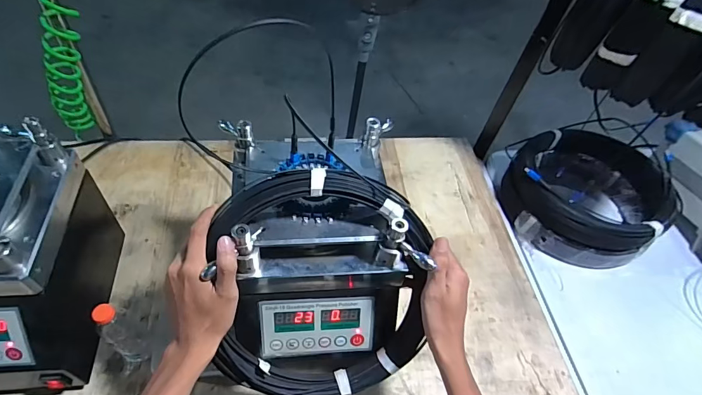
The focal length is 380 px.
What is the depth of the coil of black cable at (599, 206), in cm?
82.2
